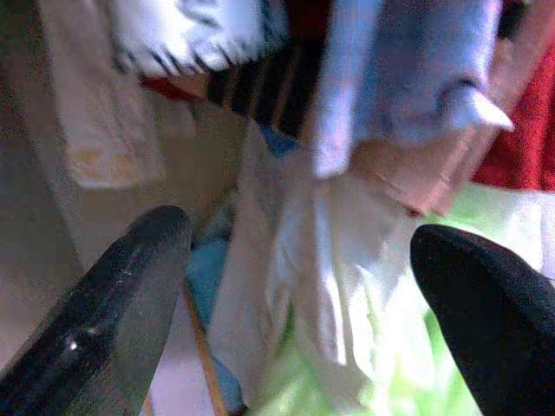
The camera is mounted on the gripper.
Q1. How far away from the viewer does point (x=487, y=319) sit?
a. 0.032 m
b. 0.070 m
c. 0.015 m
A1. b

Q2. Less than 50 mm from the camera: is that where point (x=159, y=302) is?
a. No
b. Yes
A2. a

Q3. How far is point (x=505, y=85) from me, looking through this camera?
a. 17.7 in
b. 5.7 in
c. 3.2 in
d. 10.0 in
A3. b

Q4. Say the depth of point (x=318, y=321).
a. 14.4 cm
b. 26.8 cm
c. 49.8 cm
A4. b

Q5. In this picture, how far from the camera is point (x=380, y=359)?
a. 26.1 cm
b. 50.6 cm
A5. a

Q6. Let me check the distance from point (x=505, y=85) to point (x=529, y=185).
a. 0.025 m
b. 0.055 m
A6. b

